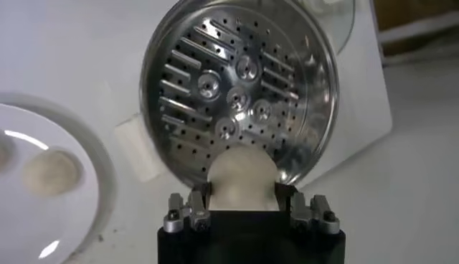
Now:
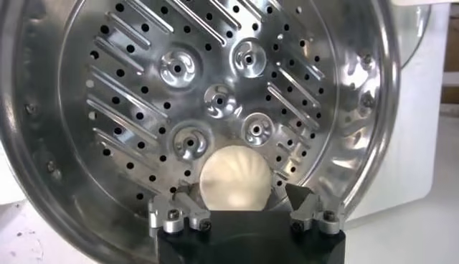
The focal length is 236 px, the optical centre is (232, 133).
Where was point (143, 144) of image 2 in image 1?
[199, 136]
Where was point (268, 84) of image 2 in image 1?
[261, 80]
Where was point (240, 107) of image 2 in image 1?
[249, 99]
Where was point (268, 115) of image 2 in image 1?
[267, 99]
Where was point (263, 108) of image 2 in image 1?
[262, 96]
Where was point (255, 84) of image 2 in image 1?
[254, 83]
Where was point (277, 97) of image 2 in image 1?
[268, 87]
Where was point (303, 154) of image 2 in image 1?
[293, 118]
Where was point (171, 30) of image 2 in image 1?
[199, 64]
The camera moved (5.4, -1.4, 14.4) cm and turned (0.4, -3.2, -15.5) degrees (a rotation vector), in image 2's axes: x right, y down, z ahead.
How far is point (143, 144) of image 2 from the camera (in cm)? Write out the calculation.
Match in image 1: (199, 136)
Lens distortion: small
With the camera's turn undone = (199, 136) rotated by (-0.4, 3.2, 15.5) degrees = (212, 130)
Shift in x = 212 − 143 = 69 px
Pixels from centre = 212 − 232 = -20 px
Depth = (focal length × move right − pixels from centre × move ahead) / shift = (236 × 5.4 − (-20) × 14.4) / 69 = (1274.4 − (-288)) / 69 = 1562.4 / 69 = 22.6 cm
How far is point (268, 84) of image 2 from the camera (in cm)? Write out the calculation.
Match in image 1: (261, 80)
Lens distortion: small
With the camera's turn undone = (261, 80) rotated by (-0.4, 3.2, 15.5) degrees = (287, 93)
Shift in x = 287 − 268 = 19 px
Pixels from centre = 287 − 232 = 55 px
Depth = (focal length × move right − pixels from centre × move ahead) / shift = (236 × 5.4 − 55 × 14.4) / 19 = (1274.4 − 792) / 19 = 482.4 / 19 = 25.4 cm
